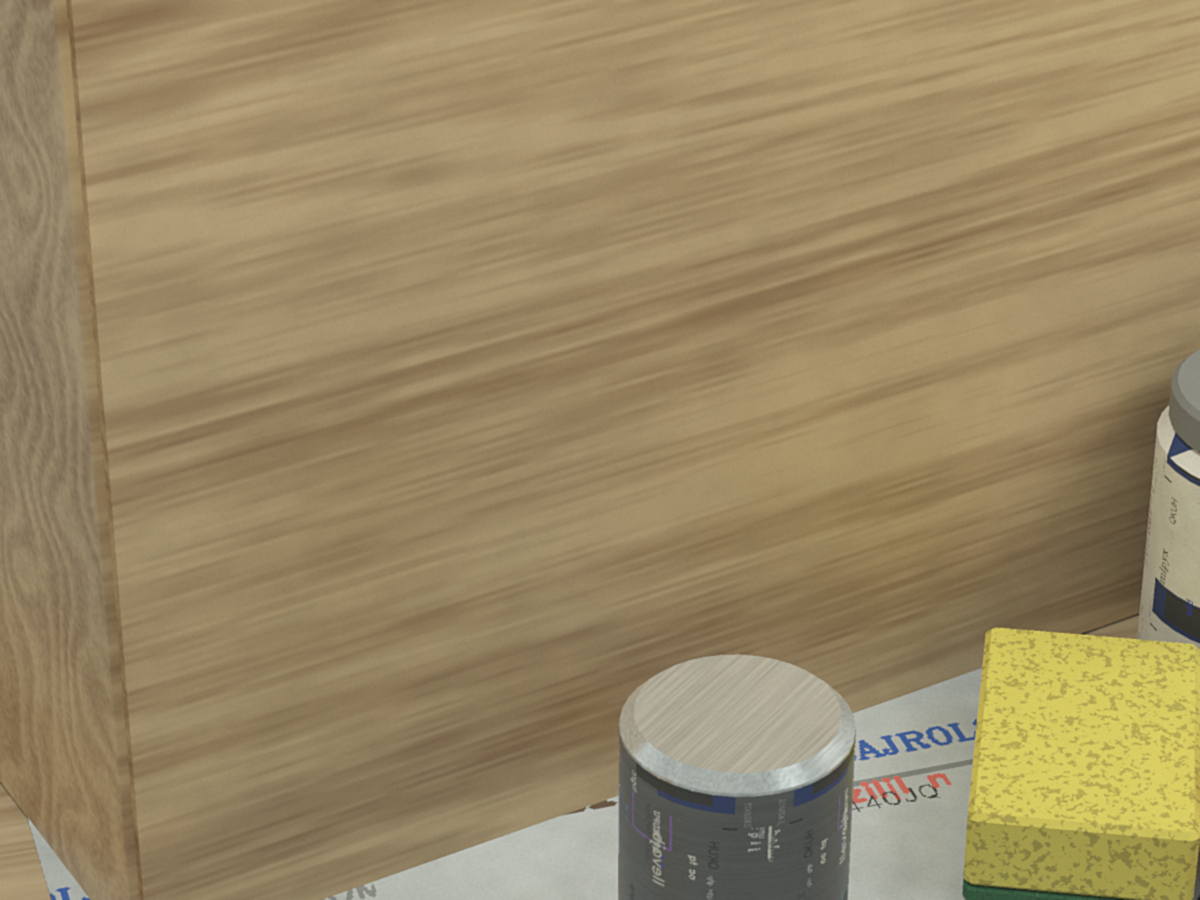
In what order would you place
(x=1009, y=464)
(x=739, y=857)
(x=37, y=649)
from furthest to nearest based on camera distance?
(x=1009, y=464) → (x=37, y=649) → (x=739, y=857)

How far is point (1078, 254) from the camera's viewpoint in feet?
3.739

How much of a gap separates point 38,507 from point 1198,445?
14.92 inches

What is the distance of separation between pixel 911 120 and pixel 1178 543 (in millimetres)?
183

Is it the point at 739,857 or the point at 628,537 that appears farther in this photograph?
the point at 628,537

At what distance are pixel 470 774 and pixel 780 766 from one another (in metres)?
0.181

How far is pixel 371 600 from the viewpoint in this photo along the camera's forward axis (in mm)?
1048

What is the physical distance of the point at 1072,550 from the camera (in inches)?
47.32

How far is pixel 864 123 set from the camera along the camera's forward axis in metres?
1.066

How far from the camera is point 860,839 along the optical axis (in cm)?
111.9

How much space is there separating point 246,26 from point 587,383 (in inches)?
6.96

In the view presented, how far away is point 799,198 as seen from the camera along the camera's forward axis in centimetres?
106.6

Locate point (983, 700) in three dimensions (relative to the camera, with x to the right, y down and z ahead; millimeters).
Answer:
(125, 82, 1129)

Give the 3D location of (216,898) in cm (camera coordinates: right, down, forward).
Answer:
(-11.8, 13.8, 106.8)

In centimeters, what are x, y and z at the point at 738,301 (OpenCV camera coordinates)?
(4.3, -4.6, 107.1)

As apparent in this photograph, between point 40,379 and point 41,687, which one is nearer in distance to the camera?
point 40,379

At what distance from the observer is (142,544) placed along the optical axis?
39.13 inches

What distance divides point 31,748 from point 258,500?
0.149 m

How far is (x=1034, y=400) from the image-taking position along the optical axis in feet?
3.803

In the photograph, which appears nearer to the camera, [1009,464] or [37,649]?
[37,649]

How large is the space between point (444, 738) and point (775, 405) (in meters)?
0.148

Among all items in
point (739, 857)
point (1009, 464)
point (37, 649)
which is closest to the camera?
point (739, 857)

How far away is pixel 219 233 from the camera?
0.961 m
